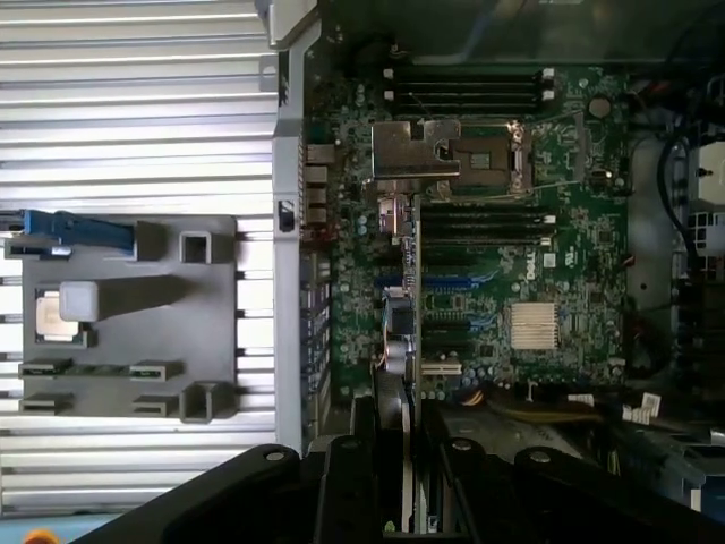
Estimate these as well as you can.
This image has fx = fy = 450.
Say the depth of the card near [399, 329]. No need to be exact.
=> Around 15 cm.
Say the depth of the motherboard near [510, 261]. No need to be exact.
=> Around 43 cm.
Say the depth of the point at [676, 205]. No need to be exact.
=> Around 43 cm.
Say the depth of the point at [347, 462]. No need to be exact.
=> Around 10 cm.
Say the depth of the point at [203, 124]. No need to be exact.
=> Around 45 cm.
Say the depth of the point at [506, 268]. No need to be exact.
=> Around 43 cm.
depth of the point at [462, 306]
No need to be exact.
=> Around 43 cm.
